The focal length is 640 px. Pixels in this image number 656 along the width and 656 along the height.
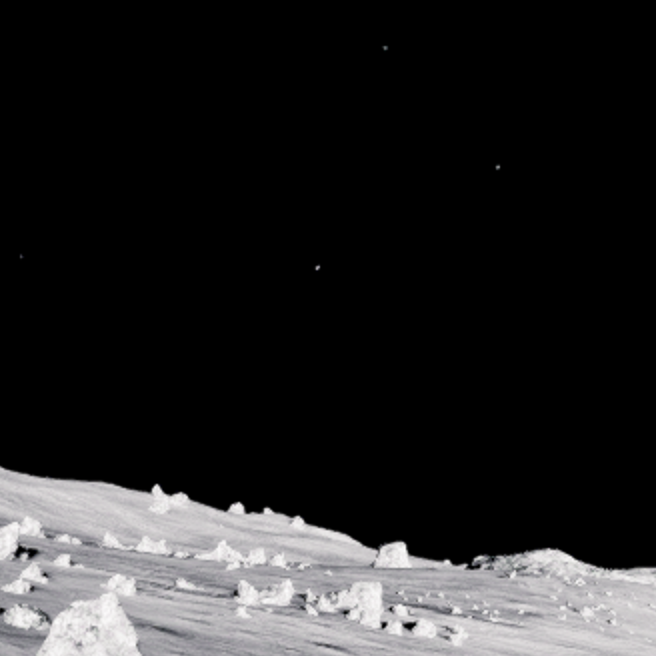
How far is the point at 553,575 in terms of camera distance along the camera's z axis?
5167cm

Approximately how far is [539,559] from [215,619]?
4588 centimetres

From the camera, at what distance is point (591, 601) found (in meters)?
40.8

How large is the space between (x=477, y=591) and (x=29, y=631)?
3216 centimetres

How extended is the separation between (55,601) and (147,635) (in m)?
3.20

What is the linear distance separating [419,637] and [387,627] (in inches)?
46.2

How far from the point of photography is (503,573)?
50.0m

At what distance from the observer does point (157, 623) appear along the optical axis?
47.6 feet

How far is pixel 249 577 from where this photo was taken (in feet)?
96.5

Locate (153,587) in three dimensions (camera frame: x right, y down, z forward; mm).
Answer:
(-6182, 9271, 20837)

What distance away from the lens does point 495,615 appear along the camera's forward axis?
1210 inches

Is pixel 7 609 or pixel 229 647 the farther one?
pixel 229 647

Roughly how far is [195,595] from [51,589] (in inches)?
241

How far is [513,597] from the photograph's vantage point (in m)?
37.8

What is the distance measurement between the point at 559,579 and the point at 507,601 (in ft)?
44.8

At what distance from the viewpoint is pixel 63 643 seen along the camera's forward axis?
8699mm

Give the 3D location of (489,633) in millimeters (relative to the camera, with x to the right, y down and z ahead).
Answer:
(6194, 12258, 25250)

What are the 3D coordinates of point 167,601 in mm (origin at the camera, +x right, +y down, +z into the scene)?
(-5045, 8670, 18505)

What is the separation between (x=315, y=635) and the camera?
17872mm
